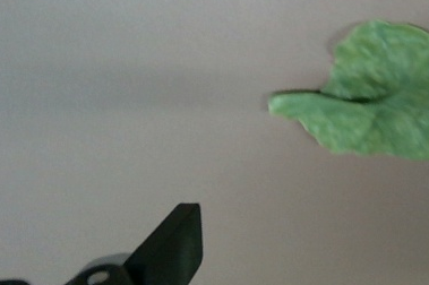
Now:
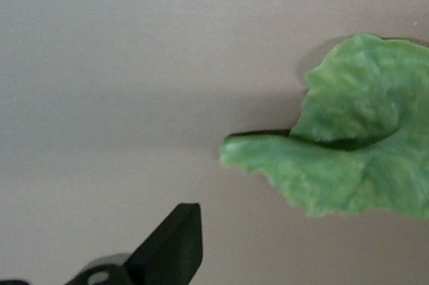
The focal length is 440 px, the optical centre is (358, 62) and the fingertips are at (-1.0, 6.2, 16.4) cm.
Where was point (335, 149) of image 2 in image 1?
[354, 103]
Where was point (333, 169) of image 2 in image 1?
[351, 117]
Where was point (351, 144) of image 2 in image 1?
[365, 100]
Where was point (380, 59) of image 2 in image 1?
[388, 38]
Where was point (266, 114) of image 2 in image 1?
[302, 77]
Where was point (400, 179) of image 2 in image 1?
[399, 128]
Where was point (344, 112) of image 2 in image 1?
[360, 76]
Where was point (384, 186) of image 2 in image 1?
[387, 134]
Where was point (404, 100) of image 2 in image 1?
[404, 68]
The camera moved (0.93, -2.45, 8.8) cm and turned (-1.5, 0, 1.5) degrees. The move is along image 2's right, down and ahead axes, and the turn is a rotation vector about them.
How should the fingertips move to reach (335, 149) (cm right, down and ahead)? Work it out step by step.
Match in image 1: (354, 103)
Lens distortion: small
With the camera's turn undone = (354, 103) rotated by (1.5, 0, -1.5) degrees = (355, 91)
Disparity in y = 91 − 149 = -58 px
Pixels from centre = 91 − 62 = 29 px
Depth = (focal length × move down − pixels from centre × move ahead) / disparity = (440 × (-2.45) − 29 × 8.8) / (-58) = (-1078 − 255.2) / (-58) = -1333.2 / (-58) = 23.0 cm
Right of the camera = (x − centre x) × depth / focal length = (335 − 358) × 23.0 / 440 = -1.2 cm
Down from the camera = (y − centre y) × depth / focal length = (149 − 62) × 23.0 / 440 = 4.5 cm
Offset = (right, down, depth) − fingertips = (-1.2, 4.5, 23.0) − (-1.0, 6.2, 16.4) = (-0.2, -1.7, 6.6) cm
Between the fingers? no
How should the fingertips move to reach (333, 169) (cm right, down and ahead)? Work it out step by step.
Match in image 1: (351, 117)
Lens distortion: small
With the camera's turn undone = (351, 117) rotated by (1.5, 0, -1.5) degrees = (352, 106)
Disparity in y = 106 − 169 = -63 px
Pixels from centre = 106 − 62 = 44 px
Depth = (focal length × move down − pixels from centre × move ahead) / disparity = (440 × (-2.45) − 44 × 8.8) / (-63) = (-1078 − 387.2) / (-63) = -1465.2 / (-63) = 23.3 cm
Right of the camera = (x − centre x) × depth / focal length = (333 − 358) × 23.3 / 440 = -1.3 cm
Down from the camera = (y − centre y) × depth / focal length = (169 − 62) × 23.3 / 440 = 5.7 cm
Offset = (right, down, depth) − fingertips = (-1.3, 5.7, 23.3) − (-1.0, 6.2, 16.4) = (-0.3, -0.5, 6.9) cm
Between the fingers? no
